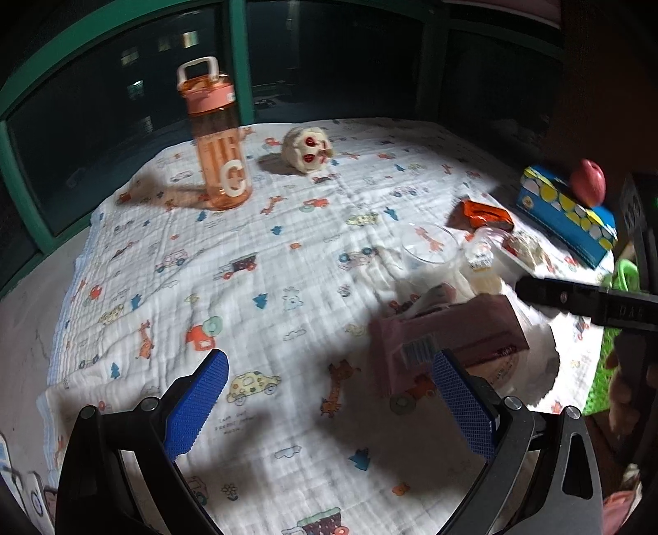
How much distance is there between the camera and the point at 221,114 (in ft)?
0.87

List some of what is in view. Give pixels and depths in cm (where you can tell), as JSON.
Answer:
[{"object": "orange water bottle", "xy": [220, 140]}, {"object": "printed cloth", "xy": [247, 231], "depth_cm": 33.1}, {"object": "skull toy", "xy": [309, 149], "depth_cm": 39.0}]

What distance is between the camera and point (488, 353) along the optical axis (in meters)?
0.15

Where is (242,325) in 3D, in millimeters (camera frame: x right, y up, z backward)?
(-85, -44, -237)

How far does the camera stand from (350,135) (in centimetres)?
58.4

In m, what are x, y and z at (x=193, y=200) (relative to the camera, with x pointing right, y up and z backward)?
(-0.242, 0.143, -0.395)

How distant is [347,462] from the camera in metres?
0.16

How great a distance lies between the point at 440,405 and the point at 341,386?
8.9cm

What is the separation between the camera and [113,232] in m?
0.35

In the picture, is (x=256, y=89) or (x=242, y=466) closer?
(x=242, y=466)

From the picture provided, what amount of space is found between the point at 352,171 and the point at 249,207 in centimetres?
20.3

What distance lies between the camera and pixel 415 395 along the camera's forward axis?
0.19 m

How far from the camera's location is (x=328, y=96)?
55.3 centimetres

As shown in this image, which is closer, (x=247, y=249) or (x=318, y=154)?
(x=247, y=249)

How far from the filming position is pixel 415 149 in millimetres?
539

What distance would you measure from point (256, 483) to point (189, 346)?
0.475 ft

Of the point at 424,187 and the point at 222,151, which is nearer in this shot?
the point at 222,151

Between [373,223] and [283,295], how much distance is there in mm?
163
